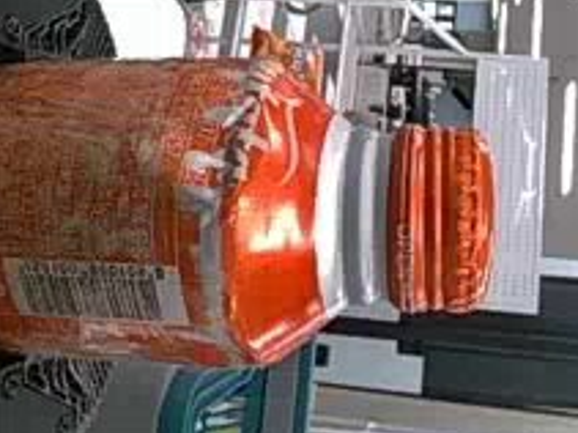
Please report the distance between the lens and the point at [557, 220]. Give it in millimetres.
6000 mm, roughly.
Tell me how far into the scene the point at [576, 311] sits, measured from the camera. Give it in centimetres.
Its depth is about 147.1 cm.
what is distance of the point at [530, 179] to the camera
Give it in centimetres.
Somewhere near 150.6 cm.
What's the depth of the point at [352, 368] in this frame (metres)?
I'd say 2.250 m.
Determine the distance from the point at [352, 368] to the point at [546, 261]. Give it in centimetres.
~81.6 cm
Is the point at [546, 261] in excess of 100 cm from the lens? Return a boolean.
true
